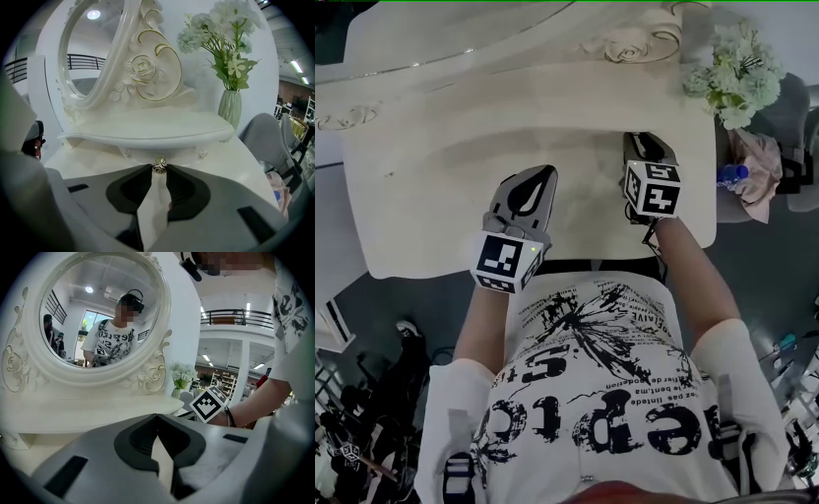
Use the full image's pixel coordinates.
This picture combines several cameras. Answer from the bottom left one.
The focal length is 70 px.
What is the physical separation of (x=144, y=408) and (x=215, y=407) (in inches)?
7.84

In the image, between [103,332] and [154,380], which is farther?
[154,380]

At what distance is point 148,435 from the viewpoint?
0.260ft

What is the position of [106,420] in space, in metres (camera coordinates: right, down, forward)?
(-0.116, 0.097, 0.135)

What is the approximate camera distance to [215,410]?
144 millimetres

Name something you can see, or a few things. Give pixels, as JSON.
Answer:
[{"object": "mirror", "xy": [99, 316]}]

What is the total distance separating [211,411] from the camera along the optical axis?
0.484 feet

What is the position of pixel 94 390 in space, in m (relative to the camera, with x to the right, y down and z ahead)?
(-0.188, 0.038, 0.180)

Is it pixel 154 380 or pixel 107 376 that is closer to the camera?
pixel 107 376

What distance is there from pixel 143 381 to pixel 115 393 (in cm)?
11.2

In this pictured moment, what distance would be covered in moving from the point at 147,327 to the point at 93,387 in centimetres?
29.1

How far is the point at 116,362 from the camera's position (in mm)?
211

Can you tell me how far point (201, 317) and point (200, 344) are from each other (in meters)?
1.290

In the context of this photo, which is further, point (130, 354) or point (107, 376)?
point (130, 354)

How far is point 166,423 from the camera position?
0.256 feet

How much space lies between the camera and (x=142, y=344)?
10.17 inches

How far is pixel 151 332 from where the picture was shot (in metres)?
0.272

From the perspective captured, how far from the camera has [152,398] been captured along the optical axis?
12.22 inches
